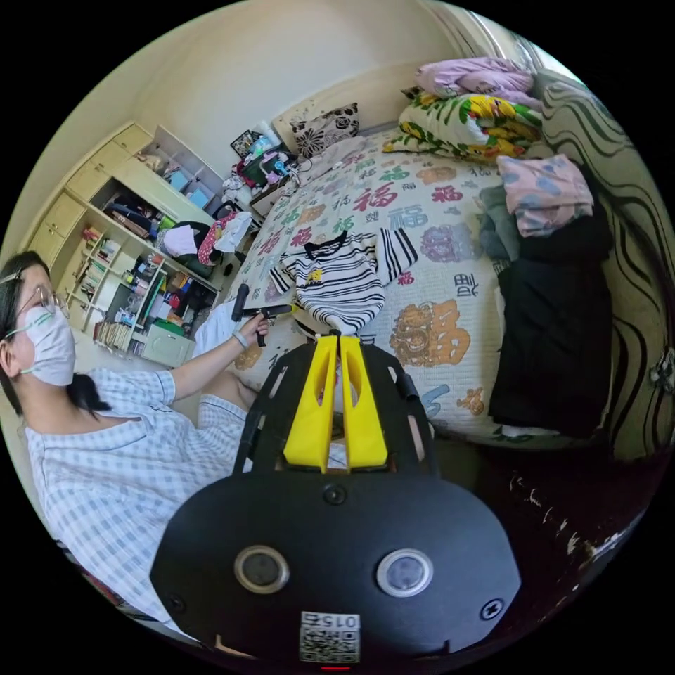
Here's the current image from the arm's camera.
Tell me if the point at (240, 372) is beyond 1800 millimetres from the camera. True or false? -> False
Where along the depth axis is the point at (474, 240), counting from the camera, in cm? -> 50.4 centimetres
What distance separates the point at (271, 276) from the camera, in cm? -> 97.7 centimetres
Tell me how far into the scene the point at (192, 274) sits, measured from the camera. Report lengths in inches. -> 88.6 inches
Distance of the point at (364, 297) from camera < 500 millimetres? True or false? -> False
